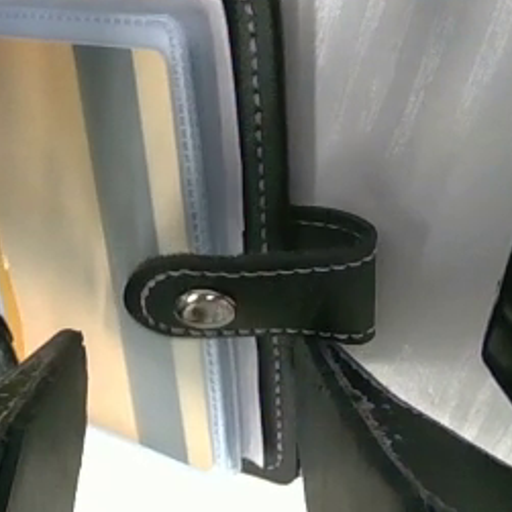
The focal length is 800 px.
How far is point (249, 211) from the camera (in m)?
0.134
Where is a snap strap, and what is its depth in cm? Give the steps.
Pixel: (253, 298)
Opposite edges: (138, 266), (373, 277)
Apparent span = √((373 − 138)² + (277 − 266)²) = 235 px
Physical span ≈ 4.0 cm
Depth = focal length × physical span ÷ apparent span = 800 × 4.0 ÷ 235 = 13.6 cm
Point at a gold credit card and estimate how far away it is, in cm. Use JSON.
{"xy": [52, 211], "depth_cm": 15.4}
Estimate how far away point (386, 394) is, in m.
0.110
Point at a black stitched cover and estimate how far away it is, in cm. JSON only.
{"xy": [258, 47], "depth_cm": 12.3}
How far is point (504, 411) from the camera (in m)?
0.135
